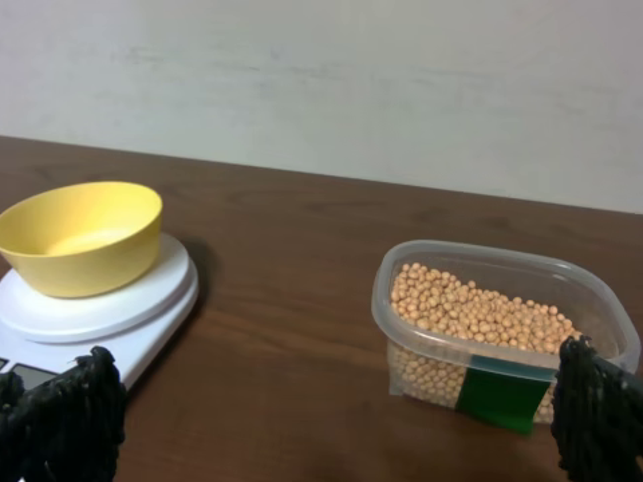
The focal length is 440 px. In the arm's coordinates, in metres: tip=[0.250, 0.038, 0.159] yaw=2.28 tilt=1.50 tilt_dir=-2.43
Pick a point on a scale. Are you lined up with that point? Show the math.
Scale: at (23, 332)
Spot straight below the gripper: below the image
Offset right in the image ~ -0.214 m
Offset up in the image ~ 0.164 m
Image right, in the arm's axes = (cos(yaw), sin(yaw)) = (cos(2.28), sin(2.28)) = (-0.651, 0.759)
Image up, in the arm's axes = (-sin(yaw), cos(yaw)) = (-0.759, -0.651)
Move = offset right * image right + offset up * image up = -0.214 * (-0.651, 0.759) + 0.164 * (-0.759, -0.651) = (0.015, -0.269) m
Goal = tip + move = (0.250, 0.038) + (0.015, -0.269) = (0.265, -0.231) m
Length of the move = sqrt(0.015**2 + (-0.269)**2) = 0.269 m
Lined up (within 0.02 m)? 0.269 >= 0.02, so no
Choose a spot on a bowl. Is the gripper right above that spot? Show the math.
Bowl: at (74, 236)
Spot straight below the gripper: below the image
Offset right in the image ~ -0.222 m
Offset up in the image ~ 0.260 m
Image right, in the arm's axes = (cos(yaw), sin(yaw)) = (cos(2.28), sin(2.28)) = (-0.651, 0.759)
Image up, in the arm's axes = (-sin(yaw), cos(yaw)) = (-0.759, -0.651)
Move = offset right * image right + offset up * image up = -0.222 * (-0.651, 0.759) + 0.260 * (-0.759, -0.651) = (-0.053, -0.338) m
Goal = tip + move = (0.250, 0.038) + (-0.053, -0.338) = (0.197, -0.300) m
Length of the move = sqrt((-0.053)**2 + (-0.338)**2) = 0.342 m
Lined up (within 0.02 m)? 0.342 >= 0.02, so no
